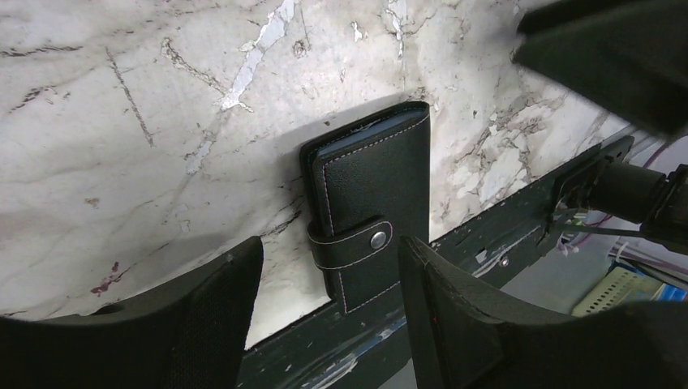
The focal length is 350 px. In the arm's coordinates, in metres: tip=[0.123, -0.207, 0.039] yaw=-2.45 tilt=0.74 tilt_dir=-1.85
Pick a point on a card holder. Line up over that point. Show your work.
Card holder: pixel (366, 161)
Where the gripper would land: (290, 211)
Error right in the picture ≈ 0.030 m
Error up in the picture ≈ 0.025 m
Picture right, in the arm's axes = (cos(yaw), sin(yaw)) = (cos(-2.45), sin(-2.45)) = (-0.770, -0.638)
Picture up, in the arm's axes = (-sin(yaw), cos(yaw)) = (0.638, -0.770)
Move = error right × picture right + error up × picture up = 0.030 × (-0.770, -0.638) + 0.025 × (0.638, -0.770) = (-0.007, -0.038) m
Goal = tip + move = (0.123, -0.207) + (-0.007, -0.038) = (0.116, -0.245) m
Distance to move = √((-0.007)² + (-0.038)²) = 0.039 m
Already lined up (within 0.02 m)? 0.039 ≥ 0.02, so no
